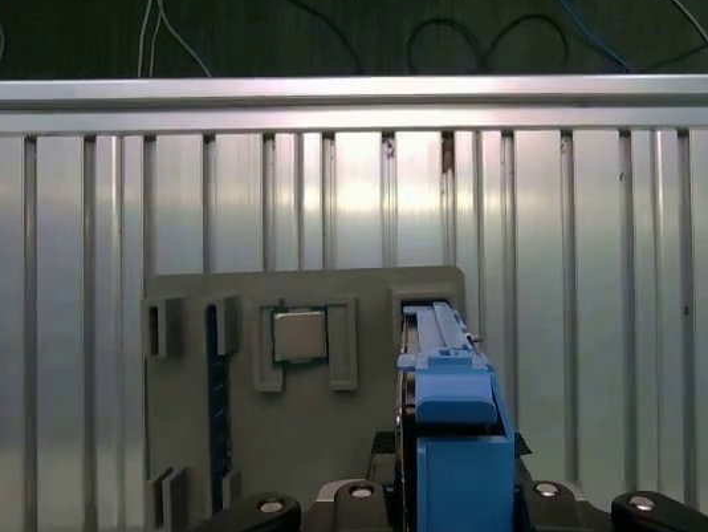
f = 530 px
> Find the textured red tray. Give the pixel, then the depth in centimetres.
Not in this picture.
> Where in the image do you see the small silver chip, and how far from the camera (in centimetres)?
column 298, row 333, 33.1 centimeters
